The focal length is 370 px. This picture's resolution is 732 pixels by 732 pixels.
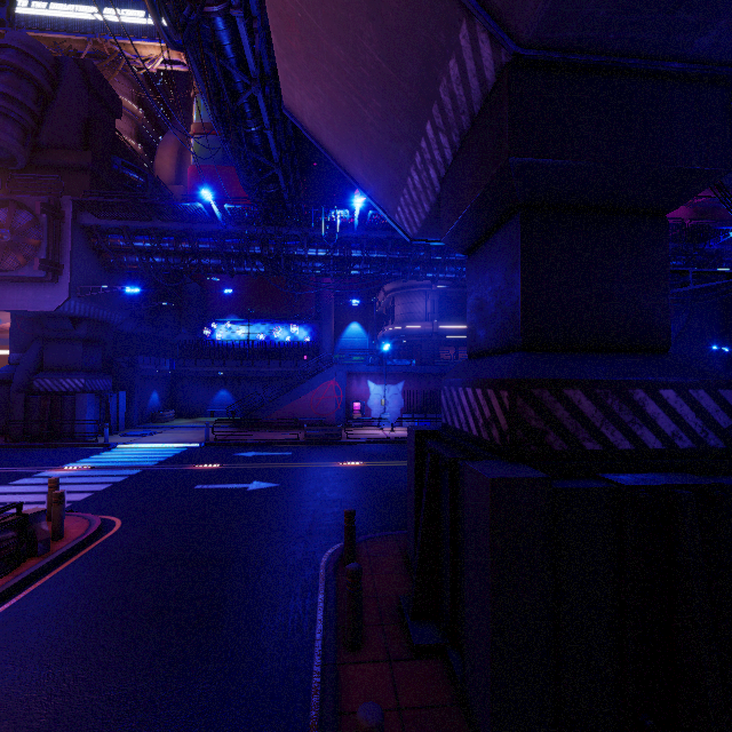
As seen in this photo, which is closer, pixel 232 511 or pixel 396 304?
pixel 232 511

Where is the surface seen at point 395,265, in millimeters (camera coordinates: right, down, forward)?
(1890, -6486, 23719)

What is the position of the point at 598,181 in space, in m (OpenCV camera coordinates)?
(2.93, -2.33, 4.61)

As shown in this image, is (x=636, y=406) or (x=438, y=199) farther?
(x=438, y=199)

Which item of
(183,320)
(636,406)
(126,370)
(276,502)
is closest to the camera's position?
(636,406)

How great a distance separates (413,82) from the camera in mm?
5719

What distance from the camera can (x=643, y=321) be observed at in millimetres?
4938

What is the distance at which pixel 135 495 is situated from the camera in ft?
39.1

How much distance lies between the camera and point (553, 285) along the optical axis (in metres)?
4.84

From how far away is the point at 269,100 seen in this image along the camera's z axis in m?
15.0

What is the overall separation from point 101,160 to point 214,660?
31.8 metres

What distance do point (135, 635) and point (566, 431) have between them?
6744mm

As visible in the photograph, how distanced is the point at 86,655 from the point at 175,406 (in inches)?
1208

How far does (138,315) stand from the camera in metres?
27.9

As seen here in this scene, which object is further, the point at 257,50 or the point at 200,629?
the point at 257,50

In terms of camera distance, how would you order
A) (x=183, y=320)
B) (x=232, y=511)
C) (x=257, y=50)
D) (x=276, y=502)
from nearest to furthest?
(x=232, y=511)
(x=276, y=502)
(x=257, y=50)
(x=183, y=320)

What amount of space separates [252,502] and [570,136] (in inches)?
452

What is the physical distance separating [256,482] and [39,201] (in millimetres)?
18470

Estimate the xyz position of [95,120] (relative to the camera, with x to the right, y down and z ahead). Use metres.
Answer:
(-21.02, -19.06, 28.44)

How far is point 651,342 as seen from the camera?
16.2 feet

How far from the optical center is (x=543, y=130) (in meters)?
4.38

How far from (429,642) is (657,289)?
5.65 m

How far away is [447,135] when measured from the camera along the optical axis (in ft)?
19.7
